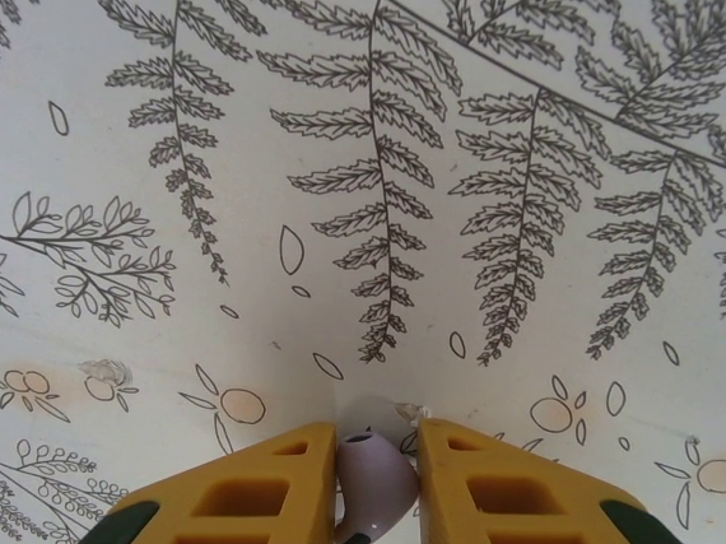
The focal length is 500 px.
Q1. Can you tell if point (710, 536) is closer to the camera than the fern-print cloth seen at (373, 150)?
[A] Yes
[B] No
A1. B

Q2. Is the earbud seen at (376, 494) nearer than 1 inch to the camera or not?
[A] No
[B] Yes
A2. A

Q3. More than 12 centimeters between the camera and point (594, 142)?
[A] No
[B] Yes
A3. A

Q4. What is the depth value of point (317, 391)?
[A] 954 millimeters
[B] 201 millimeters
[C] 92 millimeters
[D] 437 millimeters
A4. C

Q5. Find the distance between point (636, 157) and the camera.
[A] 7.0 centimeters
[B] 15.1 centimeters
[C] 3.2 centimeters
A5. A

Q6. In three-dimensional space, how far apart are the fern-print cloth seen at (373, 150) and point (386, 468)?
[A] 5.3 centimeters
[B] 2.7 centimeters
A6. A

